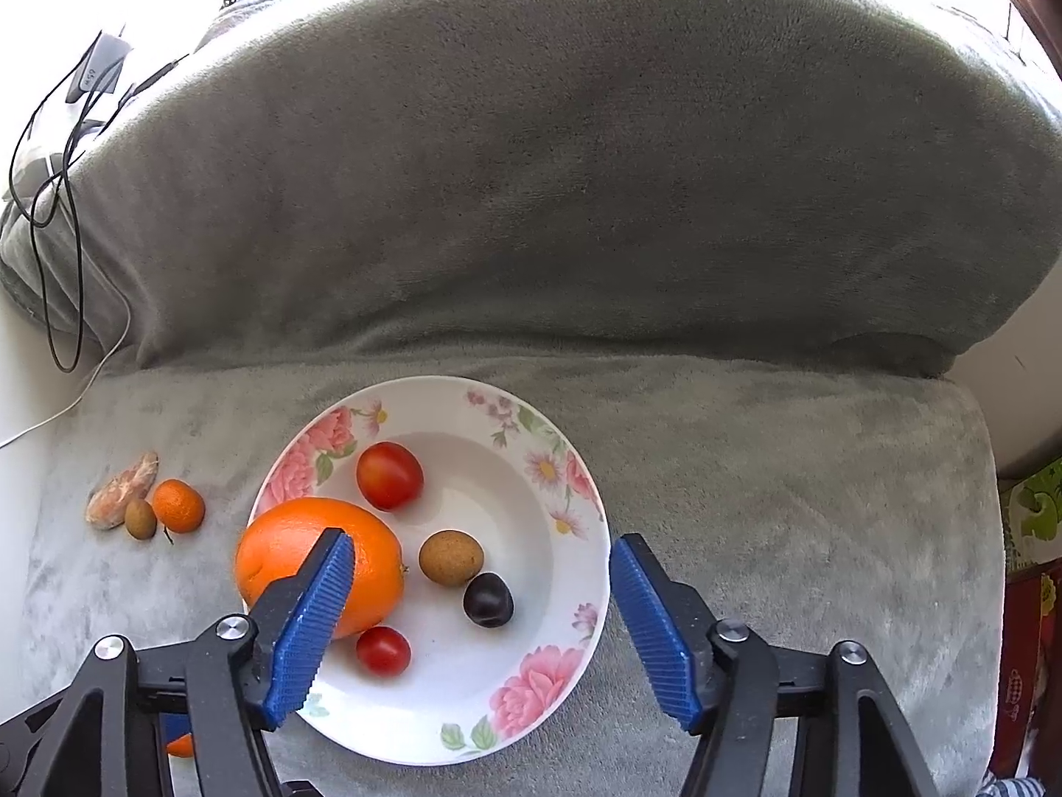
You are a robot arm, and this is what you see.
Is the small brown round fruit @ (448, 556)'s width under 4 cm?
Answer: yes
What's the red tomato @ (387, 470)'s width? I need it in cm. Just the number.
Answer: 3.1
